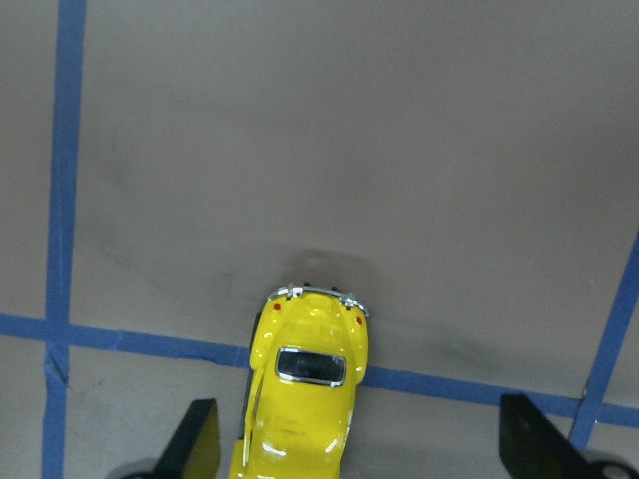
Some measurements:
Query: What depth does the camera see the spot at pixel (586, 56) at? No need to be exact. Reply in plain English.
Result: The distance from the camera to the spot at pixel (586, 56) is 18 cm.
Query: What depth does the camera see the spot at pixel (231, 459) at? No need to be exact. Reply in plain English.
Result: The distance from the camera to the spot at pixel (231, 459) is 21 cm.
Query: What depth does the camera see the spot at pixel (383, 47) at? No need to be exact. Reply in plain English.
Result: The distance from the camera to the spot at pixel (383, 47) is 17 cm.
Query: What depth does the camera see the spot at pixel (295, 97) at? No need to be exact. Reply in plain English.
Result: The distance from the camera to the spot at pixel (295, 97) is 18 cm.
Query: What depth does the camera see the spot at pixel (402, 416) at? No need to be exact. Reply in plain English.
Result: The distance from the camera to the spot at pixel (402, 416) is 21 cm.
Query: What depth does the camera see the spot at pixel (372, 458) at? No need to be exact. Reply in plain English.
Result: The distance from the camera to the spot at pixel (372, 458) is 22 cm.
